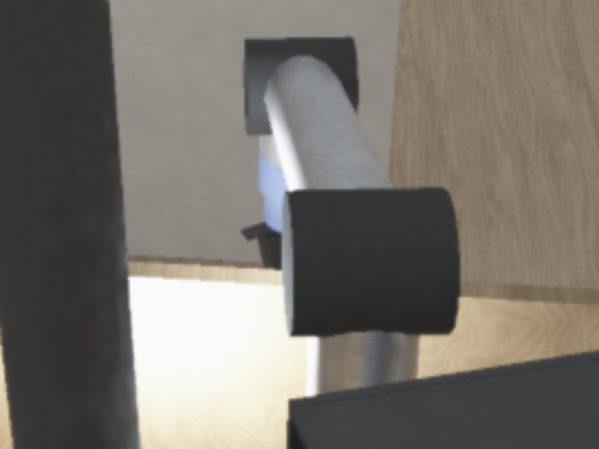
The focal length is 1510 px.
| extra camera distance the surface at (238, 260) compared to the surface at (271, 265) | 144.6 centimetres |
| distance the surface at (238, 260) to the surface at (31, 113) | 209.8 centimetres |
| range to the surface at (31, 113) | 82.6 centimetres |
| the surface at (285, 214) to the surface at (102, 225) straight line | 11.9 centimetres |
